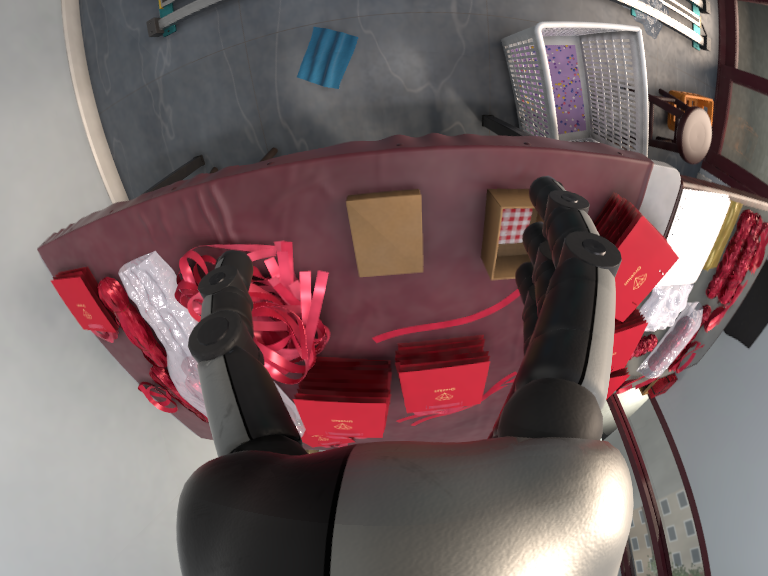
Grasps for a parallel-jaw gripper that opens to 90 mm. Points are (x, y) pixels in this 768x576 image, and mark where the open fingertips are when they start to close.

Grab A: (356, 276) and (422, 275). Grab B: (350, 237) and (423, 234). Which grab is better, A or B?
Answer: B

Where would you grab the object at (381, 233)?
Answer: [[350, 238], [423, 230]]

